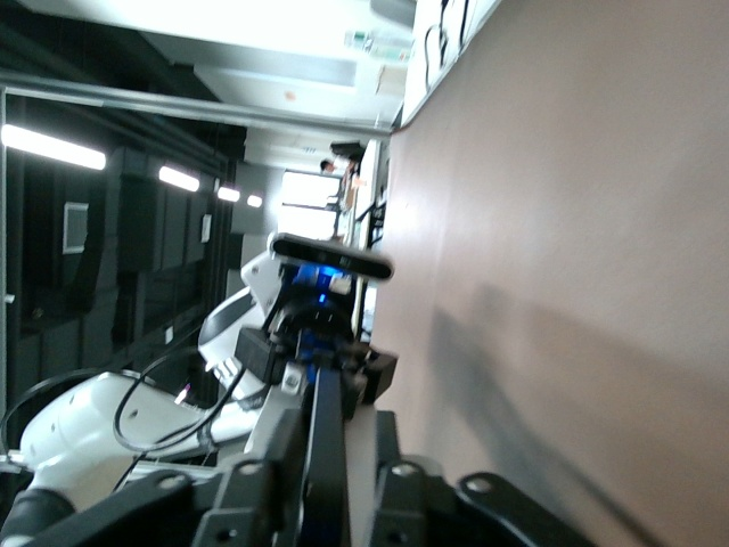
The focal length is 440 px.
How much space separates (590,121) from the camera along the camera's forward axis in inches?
10.87

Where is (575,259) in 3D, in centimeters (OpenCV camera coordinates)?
(13.2, -1.0, 27.7)

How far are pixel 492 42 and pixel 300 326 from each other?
1.318ft

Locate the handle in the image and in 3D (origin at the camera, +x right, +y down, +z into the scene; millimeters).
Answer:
(327, 439), at (-13, 53, 142)

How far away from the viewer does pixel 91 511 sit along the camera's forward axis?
0.331 feet

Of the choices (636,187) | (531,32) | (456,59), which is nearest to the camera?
(636,187)

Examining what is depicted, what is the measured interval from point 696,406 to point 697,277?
0.052 meters

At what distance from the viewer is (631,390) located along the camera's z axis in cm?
21.4

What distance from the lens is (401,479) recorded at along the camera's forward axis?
0.374 feet

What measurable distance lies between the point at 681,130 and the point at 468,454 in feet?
1.127

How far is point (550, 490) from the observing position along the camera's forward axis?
278 mm

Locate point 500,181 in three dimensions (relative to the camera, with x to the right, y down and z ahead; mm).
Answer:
(130, -91, 428)

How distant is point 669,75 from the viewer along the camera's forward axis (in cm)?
21.1

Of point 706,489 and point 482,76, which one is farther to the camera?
point 482,76

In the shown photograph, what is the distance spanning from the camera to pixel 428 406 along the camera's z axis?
2.025 ft

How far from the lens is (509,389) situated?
14.05 inches

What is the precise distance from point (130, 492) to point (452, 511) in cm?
8.0

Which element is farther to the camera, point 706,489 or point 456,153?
point 456,153
